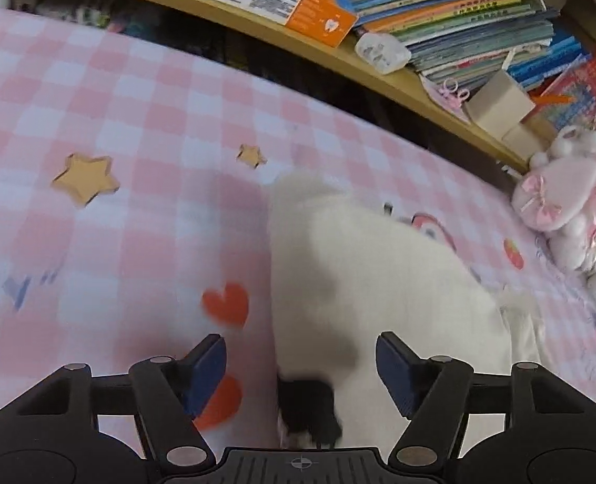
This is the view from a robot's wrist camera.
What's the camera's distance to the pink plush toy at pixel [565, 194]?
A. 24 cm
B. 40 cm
B
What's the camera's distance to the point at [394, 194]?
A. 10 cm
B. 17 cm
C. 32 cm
C
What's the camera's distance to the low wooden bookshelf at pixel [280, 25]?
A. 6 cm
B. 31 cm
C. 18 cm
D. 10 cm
B
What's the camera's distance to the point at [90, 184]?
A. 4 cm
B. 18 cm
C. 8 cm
B
